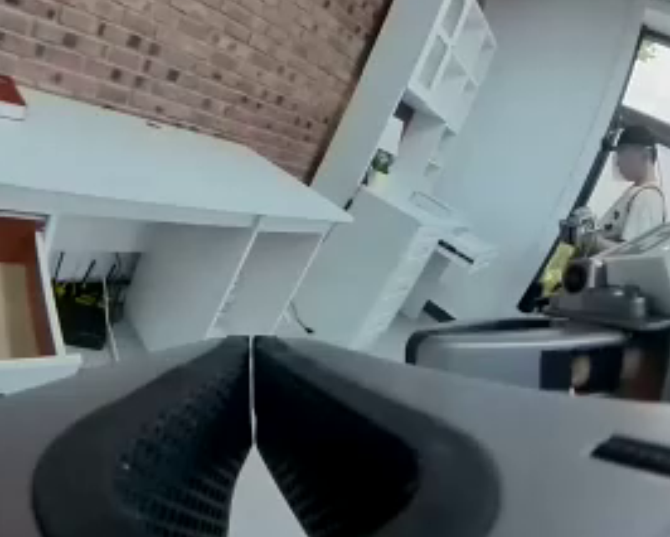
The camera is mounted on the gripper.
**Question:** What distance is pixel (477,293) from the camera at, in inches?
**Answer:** Along the camera's viewing axis, pixel (477,293) is 107.9 in out.

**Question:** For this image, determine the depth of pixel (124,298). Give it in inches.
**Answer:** Looking through the camera, pixel (124,298) is about 53.5 in away.

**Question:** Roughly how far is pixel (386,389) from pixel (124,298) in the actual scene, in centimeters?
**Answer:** distance from pixel (386,389) to pixel (124,298) is roughly 150.8 cm

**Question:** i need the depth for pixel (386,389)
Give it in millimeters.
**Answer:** Pixel (386,389) sits 87 mm from the camera.

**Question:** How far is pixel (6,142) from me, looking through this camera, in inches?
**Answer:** The camera is separated from pixel (6,142) by 18.6 in.

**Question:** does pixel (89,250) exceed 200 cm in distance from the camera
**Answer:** no

